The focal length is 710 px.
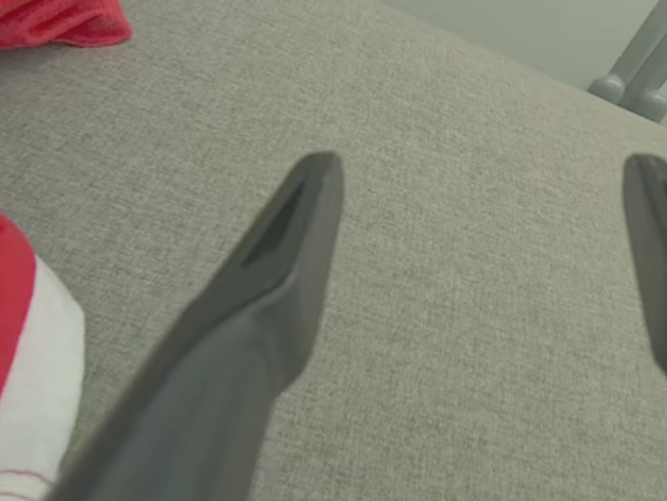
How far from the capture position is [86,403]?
20.4 cm

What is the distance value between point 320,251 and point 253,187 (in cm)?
17.6

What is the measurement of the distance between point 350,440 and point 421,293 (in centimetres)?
6.2

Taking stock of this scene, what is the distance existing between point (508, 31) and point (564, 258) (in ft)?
1.662

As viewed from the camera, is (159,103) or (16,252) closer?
(16,252)

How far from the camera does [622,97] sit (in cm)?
77.1

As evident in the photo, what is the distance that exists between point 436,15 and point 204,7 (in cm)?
44.9

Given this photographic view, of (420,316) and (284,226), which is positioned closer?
(284,226)

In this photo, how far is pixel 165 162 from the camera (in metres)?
0.262

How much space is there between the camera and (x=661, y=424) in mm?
252

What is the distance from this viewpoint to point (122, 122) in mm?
269

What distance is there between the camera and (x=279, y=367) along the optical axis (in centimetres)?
8.8

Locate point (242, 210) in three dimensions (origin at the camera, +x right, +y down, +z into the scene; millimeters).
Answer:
(-31, -15, 259)

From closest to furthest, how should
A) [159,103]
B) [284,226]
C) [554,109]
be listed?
1. [284,226]
2. [159,103]
3. [554,109]

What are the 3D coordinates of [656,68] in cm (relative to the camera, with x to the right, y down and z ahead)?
(36.5, -20.3, 73.8)

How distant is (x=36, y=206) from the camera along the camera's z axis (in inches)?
9.29

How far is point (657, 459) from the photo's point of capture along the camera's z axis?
0.795 ft

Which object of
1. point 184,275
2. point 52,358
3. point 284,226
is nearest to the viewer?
point 284,226

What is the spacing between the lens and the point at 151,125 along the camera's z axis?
0.272 metres

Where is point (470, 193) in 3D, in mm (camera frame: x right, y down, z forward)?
(60, -24, 304)

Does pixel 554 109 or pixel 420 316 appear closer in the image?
pixel 420 316

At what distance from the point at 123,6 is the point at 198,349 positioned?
0.908ft

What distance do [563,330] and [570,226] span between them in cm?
6.4
